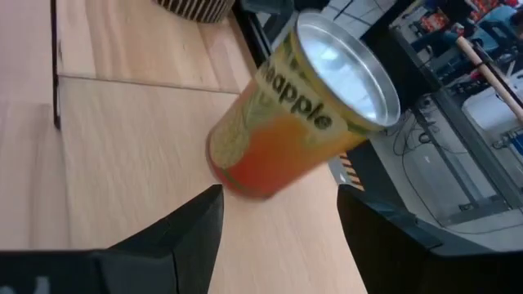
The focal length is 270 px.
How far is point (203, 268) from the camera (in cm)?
8.0
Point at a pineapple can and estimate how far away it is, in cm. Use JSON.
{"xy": [294, 115], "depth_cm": 12.2}
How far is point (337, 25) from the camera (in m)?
0.141
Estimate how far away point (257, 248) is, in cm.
16.6
